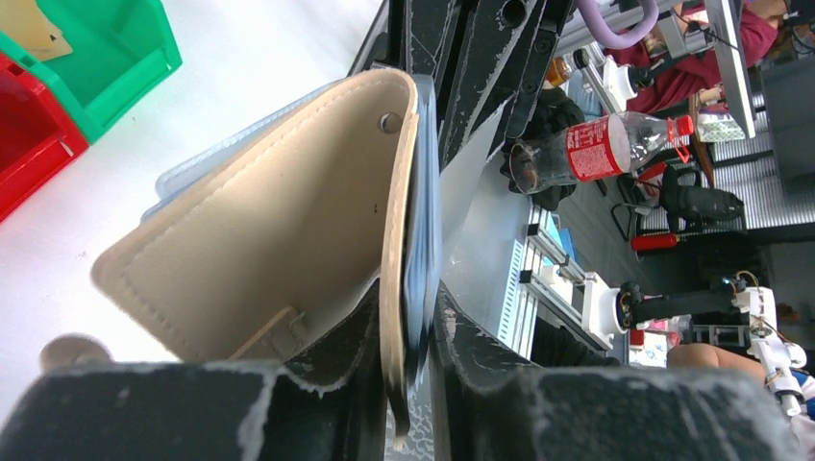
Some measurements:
lateral correction for the green bin seen at [117, 33] - left
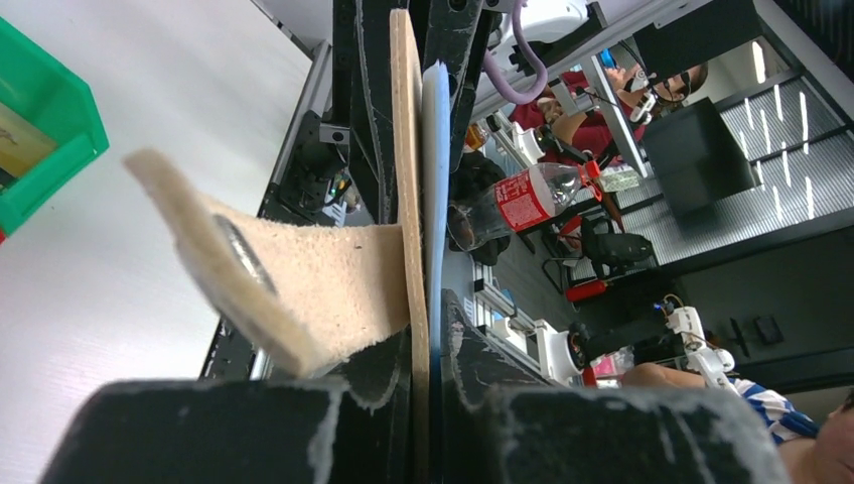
lateral correction for the green bin seen at [45, 93] - left
